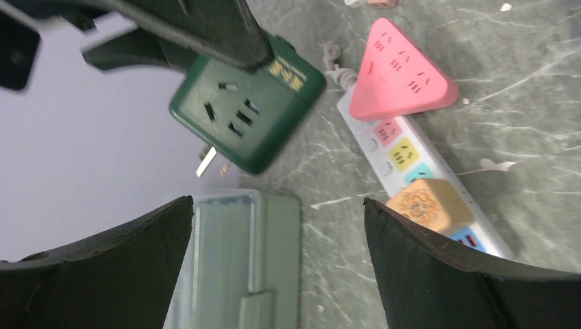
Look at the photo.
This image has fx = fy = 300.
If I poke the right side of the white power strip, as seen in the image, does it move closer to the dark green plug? yes
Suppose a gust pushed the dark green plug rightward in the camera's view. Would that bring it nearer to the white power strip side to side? yes
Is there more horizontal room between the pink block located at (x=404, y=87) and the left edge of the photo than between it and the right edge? yes
